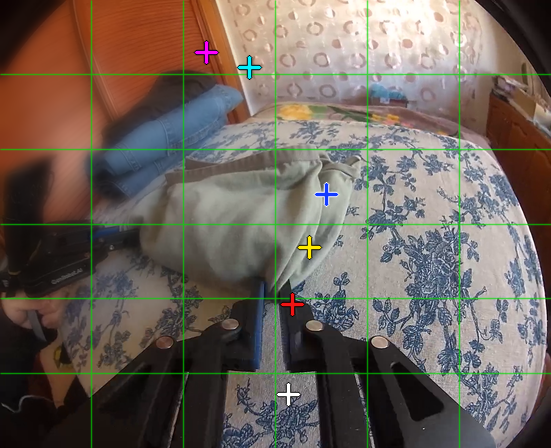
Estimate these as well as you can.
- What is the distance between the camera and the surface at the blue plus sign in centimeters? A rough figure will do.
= 15
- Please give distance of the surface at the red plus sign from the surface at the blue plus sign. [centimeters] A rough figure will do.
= 9
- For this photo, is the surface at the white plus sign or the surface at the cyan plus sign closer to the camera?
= surface at the white plus sign
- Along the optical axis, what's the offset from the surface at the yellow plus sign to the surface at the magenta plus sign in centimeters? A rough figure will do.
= 74
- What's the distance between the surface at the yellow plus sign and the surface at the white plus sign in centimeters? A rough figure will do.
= 9
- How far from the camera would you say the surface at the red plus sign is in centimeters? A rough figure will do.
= 9
